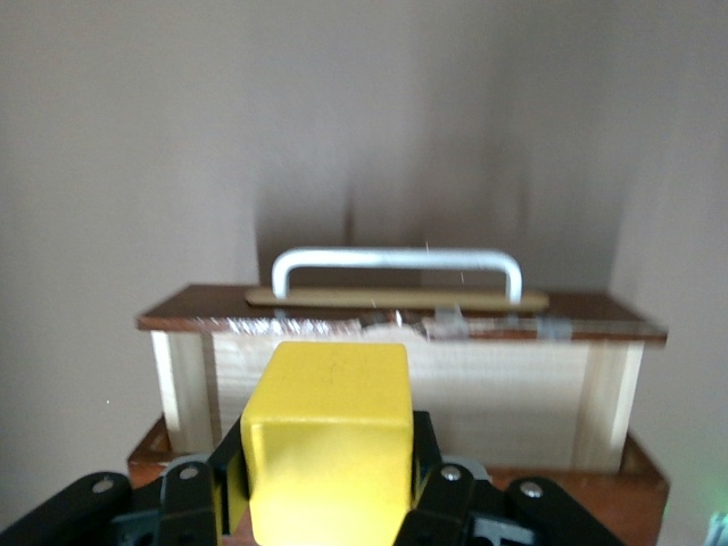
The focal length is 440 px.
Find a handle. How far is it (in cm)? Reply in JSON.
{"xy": [314, 256], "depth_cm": 29.0}
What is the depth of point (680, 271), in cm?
43.0
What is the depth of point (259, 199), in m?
0.43
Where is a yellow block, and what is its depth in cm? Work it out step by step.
Pixel: (327, 415)
Edges: (243, 444), (412, 444)
Span in pixels = 412 - 243 = 169 px
True span ~ 4.9 cm
Depth = focal length * true span / span in pixels = 440 * 4.9 / 169 = 12.8 cm
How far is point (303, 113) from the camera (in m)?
0.41
